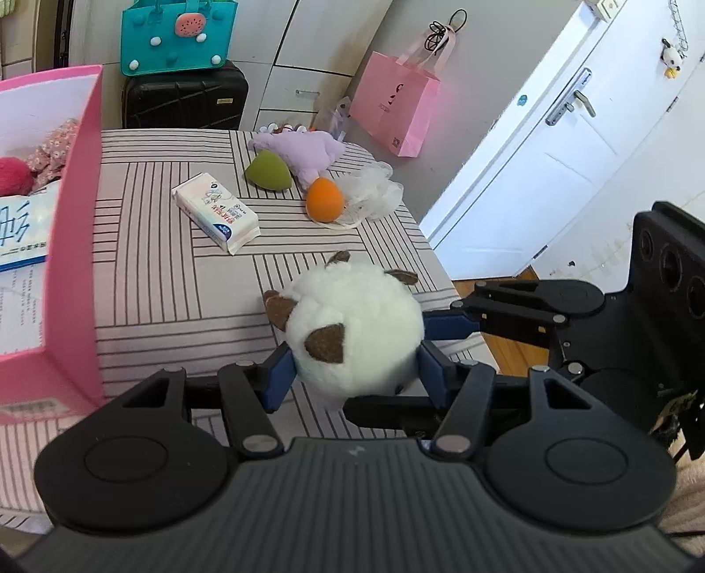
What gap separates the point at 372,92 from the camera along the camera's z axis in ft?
3.136

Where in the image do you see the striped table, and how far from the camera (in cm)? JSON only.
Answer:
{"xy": [154, 264], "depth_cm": 23.8}

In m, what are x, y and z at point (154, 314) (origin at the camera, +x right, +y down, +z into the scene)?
(-0.151, 0.033, 0.215)

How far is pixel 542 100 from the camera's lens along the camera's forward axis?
2.222 ft

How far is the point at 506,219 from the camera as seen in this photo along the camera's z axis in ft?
3.716

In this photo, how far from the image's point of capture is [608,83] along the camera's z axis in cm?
64.9

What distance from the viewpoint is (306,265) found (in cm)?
30.9

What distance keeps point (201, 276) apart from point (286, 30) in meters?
0.996

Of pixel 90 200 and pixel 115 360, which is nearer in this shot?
pixel 115 360

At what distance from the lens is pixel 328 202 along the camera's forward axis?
33.4cm

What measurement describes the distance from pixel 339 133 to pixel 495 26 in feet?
2.321

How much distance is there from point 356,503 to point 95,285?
0.260 meters

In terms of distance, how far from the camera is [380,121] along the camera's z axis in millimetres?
954

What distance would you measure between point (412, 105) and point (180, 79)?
0.637 meters

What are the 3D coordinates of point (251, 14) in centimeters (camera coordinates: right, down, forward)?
(-31.7, -78.8, 74.1)

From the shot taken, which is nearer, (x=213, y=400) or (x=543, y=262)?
(x=213, y=400)

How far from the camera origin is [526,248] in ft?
4.753

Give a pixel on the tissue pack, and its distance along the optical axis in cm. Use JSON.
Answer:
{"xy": [215, 211], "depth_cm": 27.2}

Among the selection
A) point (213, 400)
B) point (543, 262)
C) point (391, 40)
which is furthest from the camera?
point (543, 262)
